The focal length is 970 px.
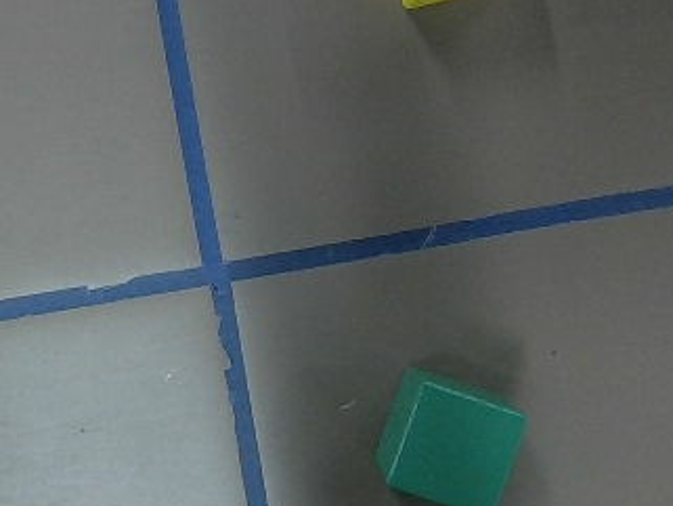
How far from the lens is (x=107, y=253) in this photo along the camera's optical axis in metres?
0.464

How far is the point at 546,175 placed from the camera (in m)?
0.480

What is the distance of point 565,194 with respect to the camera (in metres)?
0.481

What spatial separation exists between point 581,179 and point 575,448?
5.13 inches

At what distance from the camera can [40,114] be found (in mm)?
459

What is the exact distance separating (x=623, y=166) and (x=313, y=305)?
0.162 m

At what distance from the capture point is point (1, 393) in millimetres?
461

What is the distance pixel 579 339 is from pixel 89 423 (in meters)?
0.242

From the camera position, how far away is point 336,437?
47.5 cm

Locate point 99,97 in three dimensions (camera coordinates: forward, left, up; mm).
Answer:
(462, 113, 74)

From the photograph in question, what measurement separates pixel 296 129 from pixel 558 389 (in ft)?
0.588

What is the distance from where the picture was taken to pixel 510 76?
18.80 inches

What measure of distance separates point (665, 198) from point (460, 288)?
10.6cm

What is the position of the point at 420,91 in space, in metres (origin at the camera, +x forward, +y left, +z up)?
(0.474, -0.039, 0.077)

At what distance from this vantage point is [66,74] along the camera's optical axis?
0.460 metres

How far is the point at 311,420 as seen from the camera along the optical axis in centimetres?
47.4

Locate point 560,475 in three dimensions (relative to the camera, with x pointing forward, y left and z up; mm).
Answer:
(484, -109, -109)

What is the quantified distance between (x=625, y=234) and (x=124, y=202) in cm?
24.1
